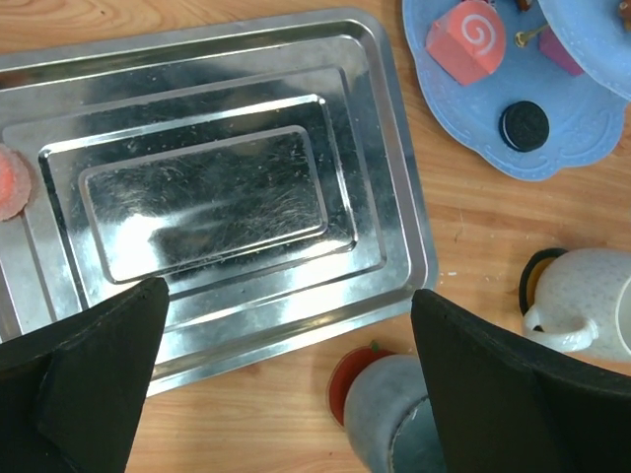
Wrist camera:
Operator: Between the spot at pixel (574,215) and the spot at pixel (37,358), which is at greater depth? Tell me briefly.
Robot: That's the spot at pixel (574,215).
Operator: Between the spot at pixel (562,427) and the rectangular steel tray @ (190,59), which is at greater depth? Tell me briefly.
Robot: That's the rectangular steel tray @ (190,59).
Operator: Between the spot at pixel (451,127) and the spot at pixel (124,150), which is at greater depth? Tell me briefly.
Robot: That's the spot at pixel (451,127).
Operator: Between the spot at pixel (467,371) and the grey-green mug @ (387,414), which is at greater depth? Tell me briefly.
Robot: That's the grey-green mug @ (387,414).
